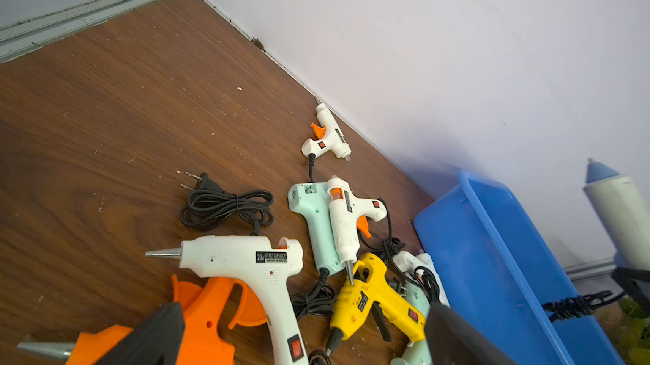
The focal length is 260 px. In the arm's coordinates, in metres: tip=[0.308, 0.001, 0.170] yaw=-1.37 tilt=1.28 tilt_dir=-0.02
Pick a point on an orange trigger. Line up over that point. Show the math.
Orange trigger: at (250, 307)
Where the gripper would land: (173, 360)
Gap right in the picture ≈ 0.042 m
Gap up in the picture ≈ 0.032 m
Picture right, in the arm's axes = (cos(yaw), sin(yaw)) = (cos(-1.37), sin(-1.37)) = (0.199, -0.980)
Picture up, in the arm's axes = (-sin(yaw), cos(yaw)) = (0.980, 0.199)
Move = gap right · picture right + gap up · picture up = 0.042 · (0.199, -0.980) + 0.032 · (0.980, 0.199) = (0.040, -0.035) m
Goal = tip + move = (0.308, 0.001) + (0.040, -0.035) = (0.348, -0.034) m
Length of the move = √(0.040² + (-0.035)²) = 0.053 m
Lined up before the move (within 0.02 m)? 0.053 ≥ 0.02, so no
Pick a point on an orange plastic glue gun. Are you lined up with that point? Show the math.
Orange plastic glue gun: at (206, 328)
Where the gripper would land: (173, 360)
Gap right in the picture ≈ 0.014 m
Gap up in the picture ≈ 0.018 m
Picture right, in the arm's axes = (cos(yaw), sin(yaw)) = (cos(-1.37), sin(-1.37)) = (0.199, -0.980)
Picture up, in the arm's axes = (-sin(yaw), cos(yaw)) = (0.980, 0.199)
Move = gap right · picture right + gap up · picture up = 0.014 · (0.199, -0.980) + 0.018 · (0.980, 0.199) = (0.020, -0.010) m
Goal = tip + move = (0.308, 0.001) + (0.020, -0.010) = (0.328, -0.009) m
Length of the move = √(0.020² + (-0.010)²) = 0.022 m
Lined up (within 0.02 m)? 0.022 ≥ 0.02, so no
